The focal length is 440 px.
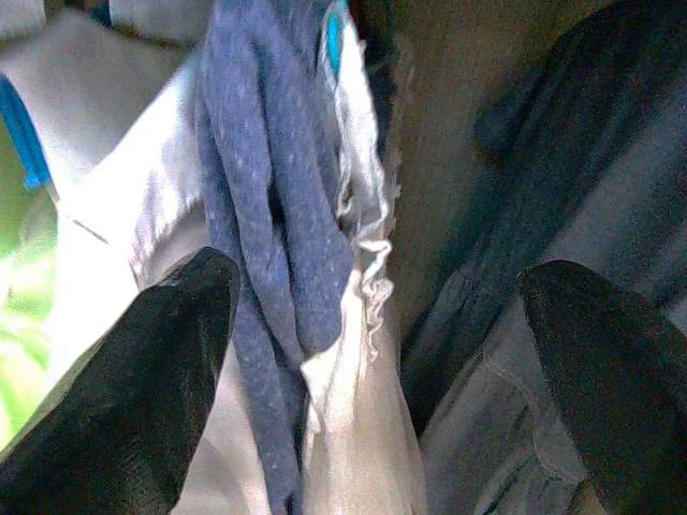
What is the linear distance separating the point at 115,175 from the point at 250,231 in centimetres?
4.1

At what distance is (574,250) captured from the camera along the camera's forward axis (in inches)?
11.41

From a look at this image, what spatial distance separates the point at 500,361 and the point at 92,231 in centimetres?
31.4

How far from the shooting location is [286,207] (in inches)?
5.49

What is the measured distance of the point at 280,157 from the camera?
12.9 cm

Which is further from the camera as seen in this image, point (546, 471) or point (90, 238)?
point (546, 471)

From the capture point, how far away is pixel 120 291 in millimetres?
130

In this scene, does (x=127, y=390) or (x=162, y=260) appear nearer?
(x=127, y=390)

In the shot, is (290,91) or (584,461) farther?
(290,91)

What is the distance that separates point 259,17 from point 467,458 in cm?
38.9

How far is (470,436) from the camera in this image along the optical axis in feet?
1.25

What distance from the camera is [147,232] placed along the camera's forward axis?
0.430 ft

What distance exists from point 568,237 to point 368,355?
0.17 meters

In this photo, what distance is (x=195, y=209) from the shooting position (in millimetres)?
146

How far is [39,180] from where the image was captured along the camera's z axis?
183 millimetres

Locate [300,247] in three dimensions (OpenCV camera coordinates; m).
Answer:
(-0.015, -0.002, 0.149)

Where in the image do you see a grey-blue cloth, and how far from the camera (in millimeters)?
(274,215), 143 millimeters

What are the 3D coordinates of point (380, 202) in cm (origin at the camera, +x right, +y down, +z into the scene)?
(1.4, -2.0, 16.8)
